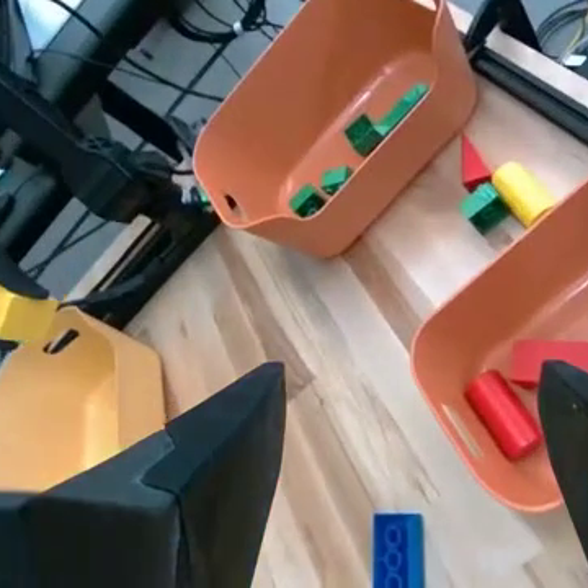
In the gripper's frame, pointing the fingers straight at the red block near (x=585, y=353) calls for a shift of 0.14m to the right and 0.10m down.
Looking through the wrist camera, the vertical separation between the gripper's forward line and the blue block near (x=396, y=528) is 0.24m down.
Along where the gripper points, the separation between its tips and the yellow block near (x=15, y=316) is 0.21m.
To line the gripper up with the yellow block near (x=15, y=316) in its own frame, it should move 0.23m to the left and 0.07m down.
